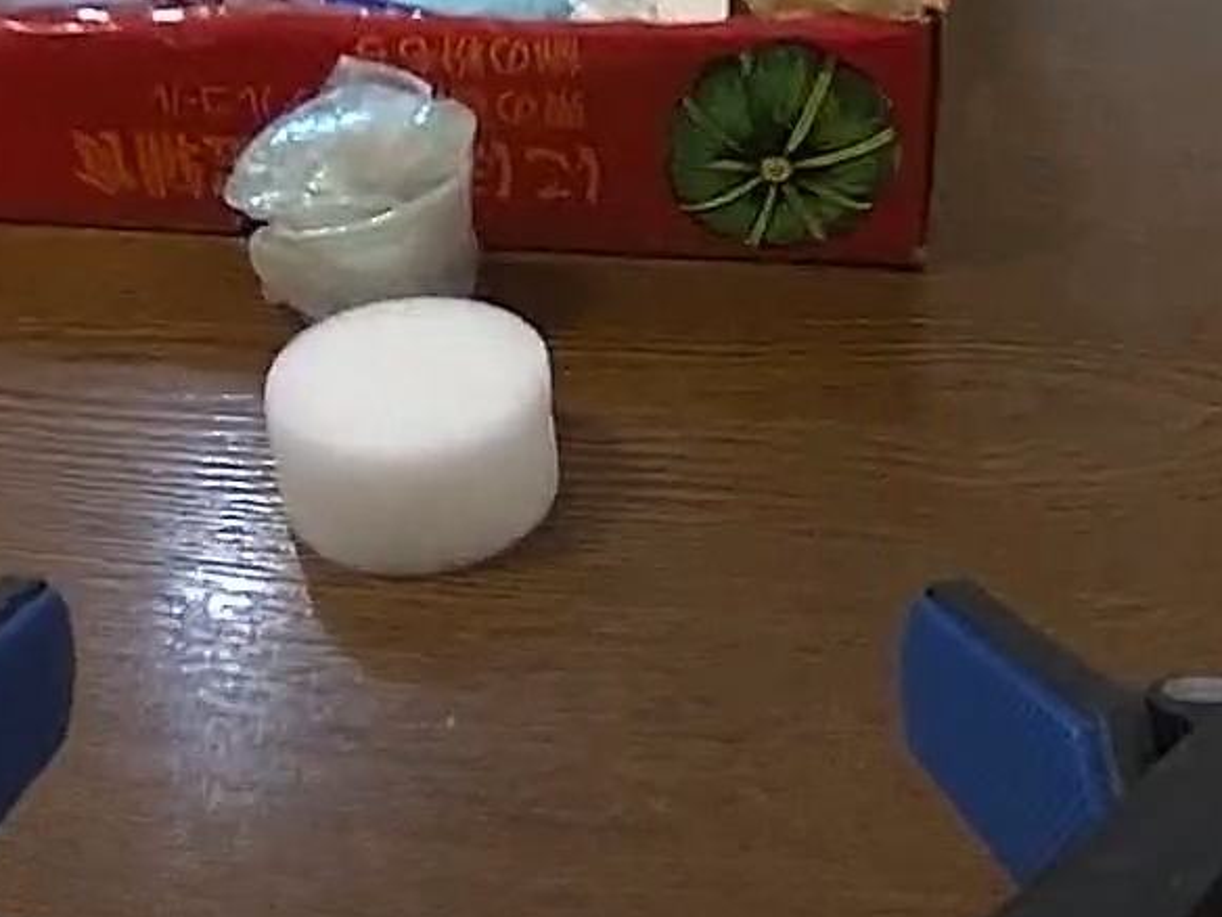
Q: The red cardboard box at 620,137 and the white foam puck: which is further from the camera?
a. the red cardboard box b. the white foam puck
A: a
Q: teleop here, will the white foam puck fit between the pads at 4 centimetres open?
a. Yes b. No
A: b
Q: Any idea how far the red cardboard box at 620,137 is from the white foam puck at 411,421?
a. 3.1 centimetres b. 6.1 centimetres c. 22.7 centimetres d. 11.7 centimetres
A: d
